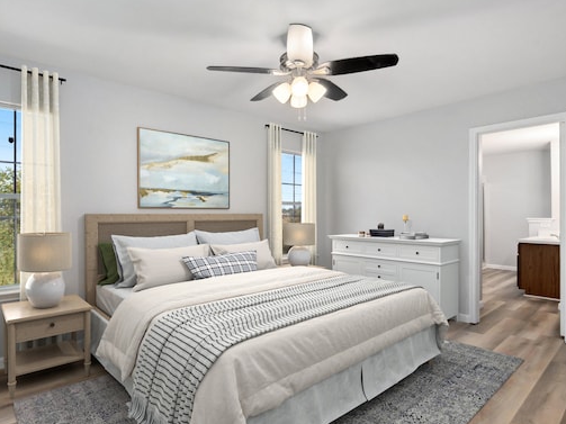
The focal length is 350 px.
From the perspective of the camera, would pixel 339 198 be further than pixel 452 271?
Yes

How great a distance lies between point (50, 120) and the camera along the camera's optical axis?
292 centimetres

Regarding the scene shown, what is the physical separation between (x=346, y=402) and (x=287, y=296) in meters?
0.75

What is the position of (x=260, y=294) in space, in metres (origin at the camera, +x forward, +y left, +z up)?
(2.56, 0.17, -0.60)

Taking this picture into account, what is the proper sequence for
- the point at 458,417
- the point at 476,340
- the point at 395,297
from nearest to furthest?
1. the point at 458,417
2. the point at 395,297
3. the point at 476,340

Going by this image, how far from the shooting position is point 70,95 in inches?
123

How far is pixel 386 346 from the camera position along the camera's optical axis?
239 cm

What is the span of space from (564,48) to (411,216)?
2328mm

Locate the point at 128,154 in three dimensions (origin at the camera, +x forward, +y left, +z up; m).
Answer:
(3.51, 1.59, 0.59)

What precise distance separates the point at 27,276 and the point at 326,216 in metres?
4.11

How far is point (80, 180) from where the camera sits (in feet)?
10.4

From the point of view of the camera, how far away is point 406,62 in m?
3.15

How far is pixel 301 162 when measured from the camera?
5412 mm

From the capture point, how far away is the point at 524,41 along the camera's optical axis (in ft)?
9.31

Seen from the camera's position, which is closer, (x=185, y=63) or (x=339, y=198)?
(x=185, y=63)

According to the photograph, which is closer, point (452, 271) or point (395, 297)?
point (395, 297)

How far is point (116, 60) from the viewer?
293 centimetres

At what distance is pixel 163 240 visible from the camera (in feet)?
11.1

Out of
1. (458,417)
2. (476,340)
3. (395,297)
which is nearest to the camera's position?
(458,417)

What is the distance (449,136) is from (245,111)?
252 centimetres

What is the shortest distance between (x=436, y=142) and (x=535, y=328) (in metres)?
2.37

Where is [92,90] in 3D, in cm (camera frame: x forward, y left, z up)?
(326, 182, 116)

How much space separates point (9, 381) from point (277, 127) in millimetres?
3922
